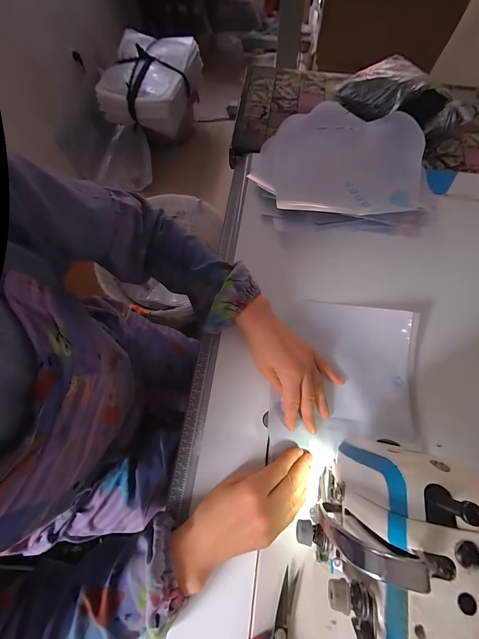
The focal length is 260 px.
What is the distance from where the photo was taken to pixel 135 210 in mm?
342

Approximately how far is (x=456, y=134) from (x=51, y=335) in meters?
0.813

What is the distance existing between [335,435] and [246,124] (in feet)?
2.063

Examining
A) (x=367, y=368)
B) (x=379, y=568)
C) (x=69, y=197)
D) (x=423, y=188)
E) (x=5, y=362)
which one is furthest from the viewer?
(x=423, y=188)

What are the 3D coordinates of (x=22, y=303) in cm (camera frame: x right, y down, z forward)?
(-19.8, -1.5, 24.1)

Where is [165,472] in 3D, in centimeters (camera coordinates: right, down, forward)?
(-13.1, 27.2, 46.8)

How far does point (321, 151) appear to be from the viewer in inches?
21.75

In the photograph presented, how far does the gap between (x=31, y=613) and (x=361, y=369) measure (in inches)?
18.39

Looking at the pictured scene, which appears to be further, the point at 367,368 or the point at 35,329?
the point at 367,368

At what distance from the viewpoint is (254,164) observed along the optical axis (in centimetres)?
56.9

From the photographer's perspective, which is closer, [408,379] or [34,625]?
[34,625]

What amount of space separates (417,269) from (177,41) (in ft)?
5.397

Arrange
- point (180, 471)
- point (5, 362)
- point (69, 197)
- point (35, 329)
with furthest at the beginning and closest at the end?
1. point (180, 471)
2. point (69, 197)
3. point (35, 329)
4. point (5, 362)

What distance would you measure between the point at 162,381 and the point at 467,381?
0.536m

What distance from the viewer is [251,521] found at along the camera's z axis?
0.285 m

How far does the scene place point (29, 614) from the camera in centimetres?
25.7

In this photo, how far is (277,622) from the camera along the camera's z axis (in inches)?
11.43

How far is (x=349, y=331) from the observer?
41.2 centimetres

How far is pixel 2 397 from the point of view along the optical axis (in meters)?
0.214

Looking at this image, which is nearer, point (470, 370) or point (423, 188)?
point (470, 370)

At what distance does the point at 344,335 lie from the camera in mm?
414

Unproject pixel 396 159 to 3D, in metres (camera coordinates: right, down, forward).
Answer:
(0.309, -0.314, 0.518)

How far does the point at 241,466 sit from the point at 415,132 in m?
0.665
